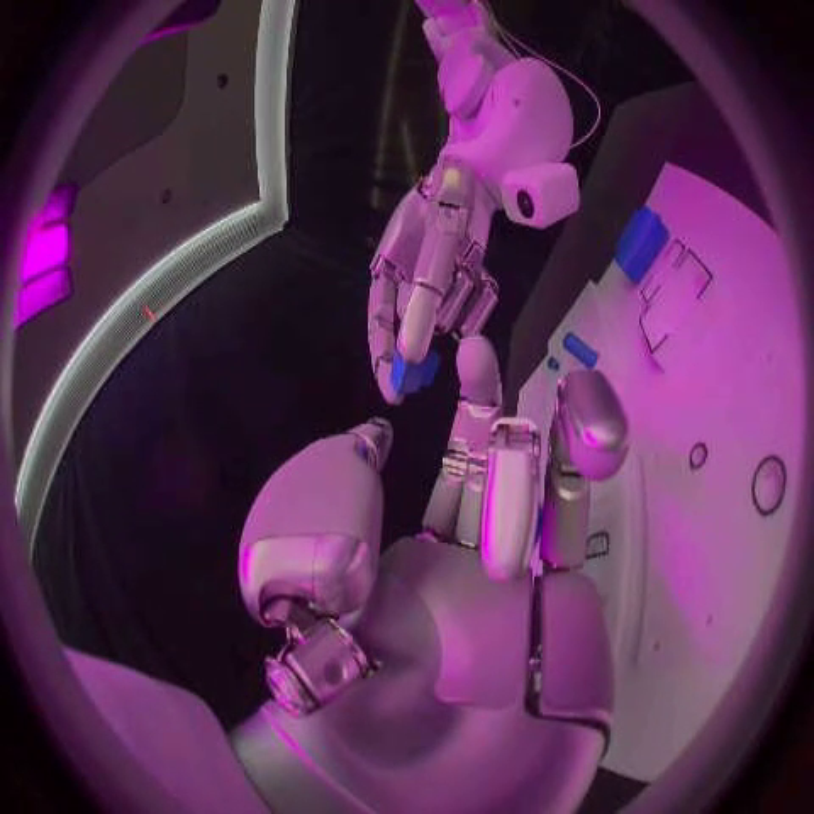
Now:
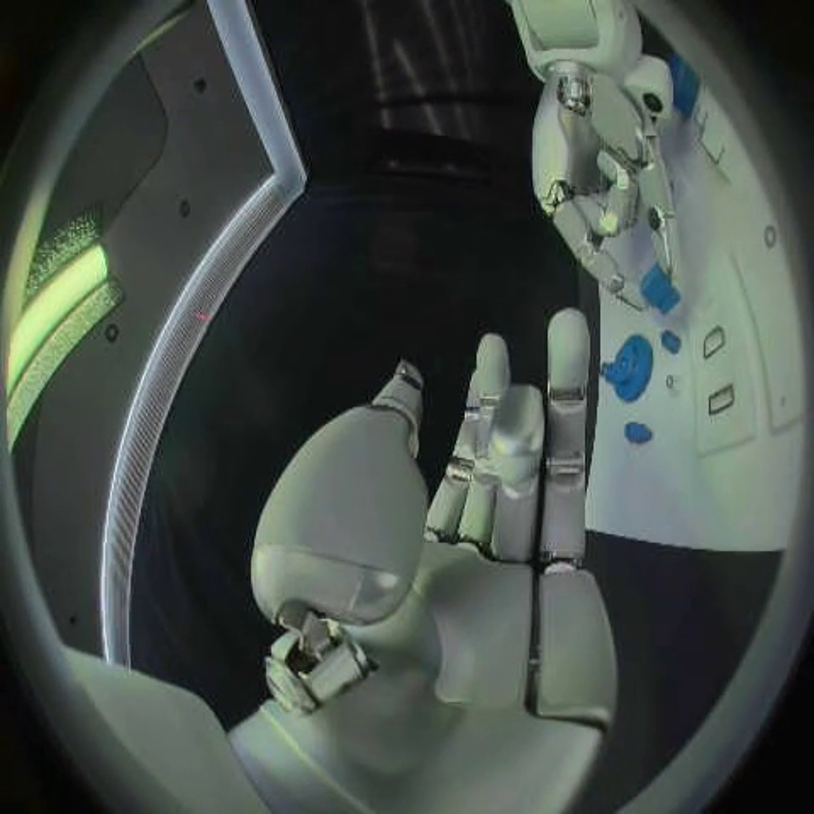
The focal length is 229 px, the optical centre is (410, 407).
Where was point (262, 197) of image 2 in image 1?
[241, 218]
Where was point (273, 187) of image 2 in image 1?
[255, 214]
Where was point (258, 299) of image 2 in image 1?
[208, 320]
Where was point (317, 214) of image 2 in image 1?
[286, 260]
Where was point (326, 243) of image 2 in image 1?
[284, 293]
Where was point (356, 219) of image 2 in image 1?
[319, 281]
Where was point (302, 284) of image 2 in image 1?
[251, 325]
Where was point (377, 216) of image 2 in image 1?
[338, 285]
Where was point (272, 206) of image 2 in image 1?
[249, 231]
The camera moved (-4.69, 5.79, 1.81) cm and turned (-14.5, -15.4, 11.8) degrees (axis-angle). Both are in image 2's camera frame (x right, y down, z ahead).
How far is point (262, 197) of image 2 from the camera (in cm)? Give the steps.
Match in image 1: (241, 218)
Lens distortion: too large to triangulate
Estimated depth ≈ 110.1 cm
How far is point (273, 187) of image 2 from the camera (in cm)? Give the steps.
Match in image 1: (255, 214)
Lens distortion: too large to triangulate
Estimated depth ≈ 113.5 cm
